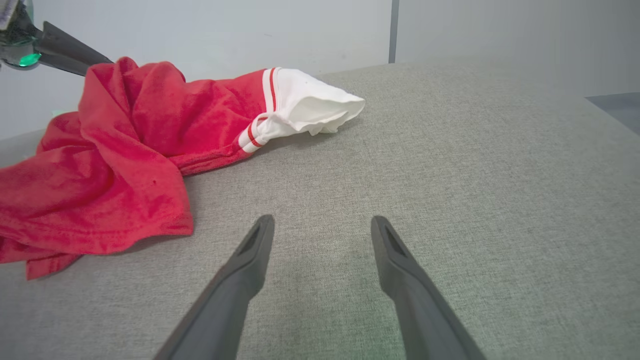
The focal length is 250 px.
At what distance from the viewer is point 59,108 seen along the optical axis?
54.4 centimetres

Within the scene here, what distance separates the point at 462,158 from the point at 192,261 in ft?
0.744

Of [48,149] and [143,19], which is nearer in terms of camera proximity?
[48,149]

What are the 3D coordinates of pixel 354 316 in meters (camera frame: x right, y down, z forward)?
(0.020, 0.078, 0.142)

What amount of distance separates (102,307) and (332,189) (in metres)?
0.180

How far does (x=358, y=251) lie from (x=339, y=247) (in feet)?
0.044

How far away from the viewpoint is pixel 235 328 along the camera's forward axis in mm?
71

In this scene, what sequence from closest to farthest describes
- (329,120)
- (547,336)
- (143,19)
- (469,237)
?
(547,336) < (469,237) < (329,120) < (143,19)

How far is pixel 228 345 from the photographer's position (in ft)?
0.217

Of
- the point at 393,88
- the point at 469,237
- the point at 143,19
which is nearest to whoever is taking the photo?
the point at 469,237

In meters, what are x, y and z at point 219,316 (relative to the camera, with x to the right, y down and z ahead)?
(-0.027, 0.036, 0.066)

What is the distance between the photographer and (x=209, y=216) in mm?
196

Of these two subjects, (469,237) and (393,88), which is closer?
(469,237)

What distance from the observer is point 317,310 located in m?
0.146

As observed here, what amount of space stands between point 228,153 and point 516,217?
228 millimetres

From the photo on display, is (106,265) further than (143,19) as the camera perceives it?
No

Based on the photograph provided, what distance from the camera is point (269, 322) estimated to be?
0.478 ft

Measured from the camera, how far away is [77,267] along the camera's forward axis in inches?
7.20

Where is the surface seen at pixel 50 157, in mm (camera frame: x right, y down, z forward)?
(-202, -17, 177)

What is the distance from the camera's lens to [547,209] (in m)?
0.168

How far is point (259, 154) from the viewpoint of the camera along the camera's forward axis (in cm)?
23.8

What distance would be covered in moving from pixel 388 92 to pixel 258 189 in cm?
19.9

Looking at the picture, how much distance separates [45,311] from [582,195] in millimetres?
392
